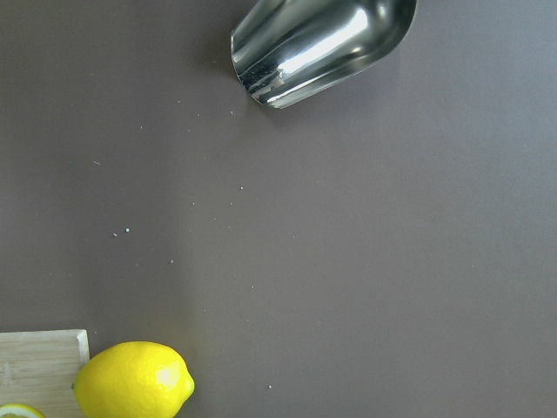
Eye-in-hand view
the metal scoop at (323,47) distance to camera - 31.5 centimeters
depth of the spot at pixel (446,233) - 36.2 centimeters
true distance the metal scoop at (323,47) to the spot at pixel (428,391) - 32.4 centimeters
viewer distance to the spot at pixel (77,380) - 32.3 centimeters
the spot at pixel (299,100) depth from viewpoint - 32.6 centimeters
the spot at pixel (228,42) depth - 33.1 centimeters
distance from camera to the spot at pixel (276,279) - 35.6 centimeters
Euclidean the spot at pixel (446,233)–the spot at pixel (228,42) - 25.2 centimeters
